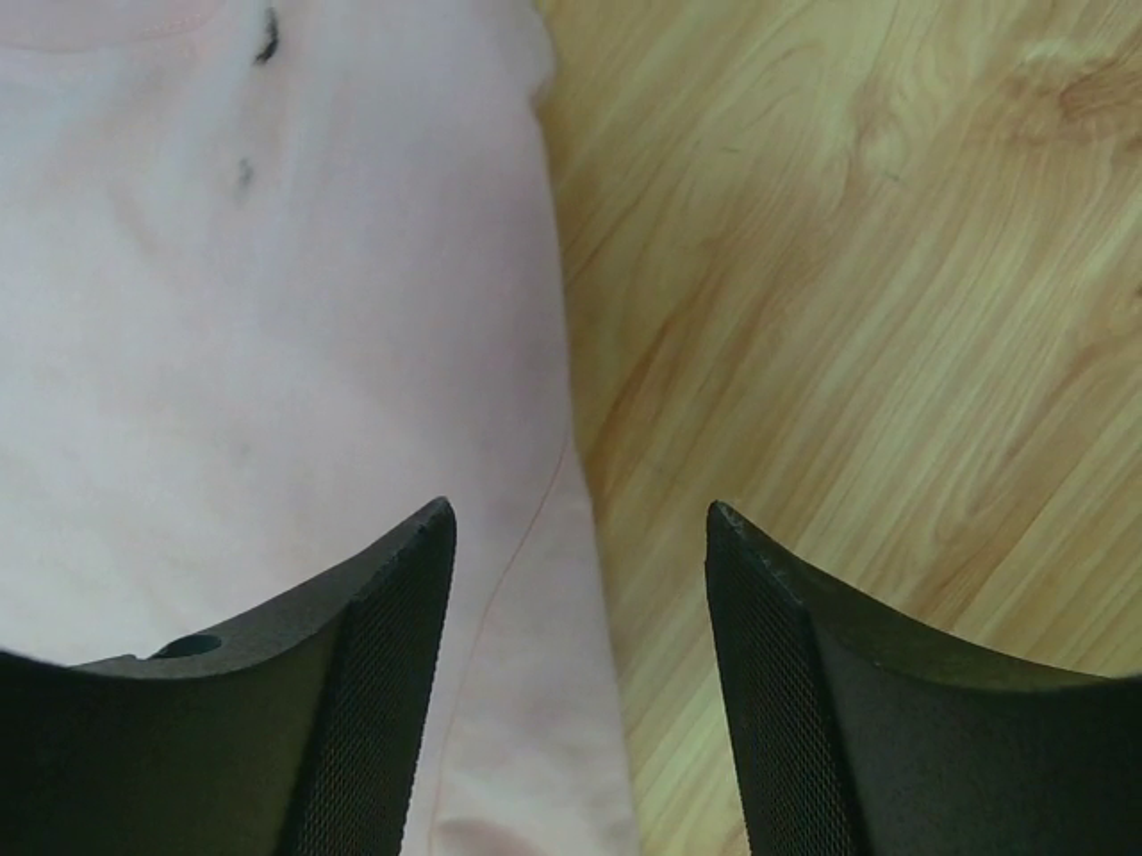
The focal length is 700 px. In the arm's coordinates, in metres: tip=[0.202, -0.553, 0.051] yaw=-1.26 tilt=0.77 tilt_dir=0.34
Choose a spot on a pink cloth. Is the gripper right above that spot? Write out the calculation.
Pink cloth: at (282, 311)
Where the gripper would land: (583, 499)
Error right in the picture ~ -0.077 m
Error up in the picture ~ 0.049 m
Picture right, in the arm's axes = (cos(yaw), sin(yaw)) = (cos(-1.26), sin(-1.26)) = (0.306, -0.952)
Picture up, in the arm's axes = (-sin(yaw), cos(yaw)) = (0.952, 0.306)
Move = error right * picture right + error up * picture up = -0.077 * (0.306, -0.952) + 0.049 * (0.952, 0.306) = (0.023, 0.088) m
Target = tip + move = (0.202, -0.553) + (0.023, 0.088) = (0.225, -0.465) m
Distance to move = sqrt(0.023**2 + 0.088**2) = 0.091 m
Lined up (within 0.02 m)? 0.091 >= 0.02, so no
